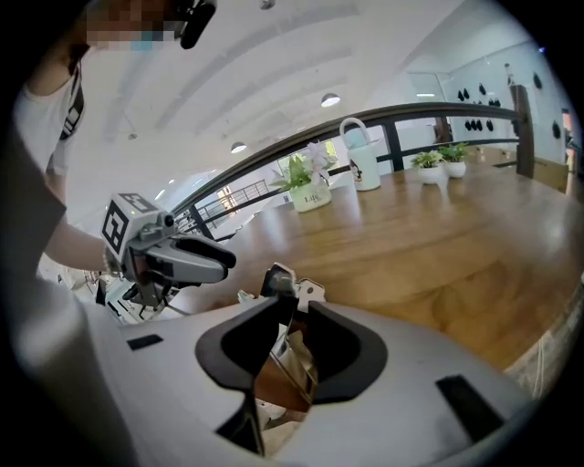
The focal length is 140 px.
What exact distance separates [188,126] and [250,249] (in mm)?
5230

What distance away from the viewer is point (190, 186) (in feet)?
14.453

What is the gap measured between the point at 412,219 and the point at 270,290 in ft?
0.808

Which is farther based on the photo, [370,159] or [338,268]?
[370,159]

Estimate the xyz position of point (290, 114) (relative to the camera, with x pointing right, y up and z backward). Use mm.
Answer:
(-67, 4223, -4147)

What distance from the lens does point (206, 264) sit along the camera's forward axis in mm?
143

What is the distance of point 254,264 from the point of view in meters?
0.267

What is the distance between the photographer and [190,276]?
135 mm

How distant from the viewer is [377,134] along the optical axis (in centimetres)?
56.6

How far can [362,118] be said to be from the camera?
48.9cm

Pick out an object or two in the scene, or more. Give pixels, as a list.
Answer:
- clip (290, 351)

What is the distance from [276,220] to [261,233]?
0.081 meters

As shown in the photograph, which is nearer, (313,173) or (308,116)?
(313,173)

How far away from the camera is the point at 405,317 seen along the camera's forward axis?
0.282 feet

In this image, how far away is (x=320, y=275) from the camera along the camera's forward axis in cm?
17.5

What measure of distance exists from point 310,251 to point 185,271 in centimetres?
18.5

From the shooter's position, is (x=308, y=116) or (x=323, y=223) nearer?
(x=323, y=223)

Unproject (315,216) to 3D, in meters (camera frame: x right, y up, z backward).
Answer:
(0.061, 0.036, -0.364)
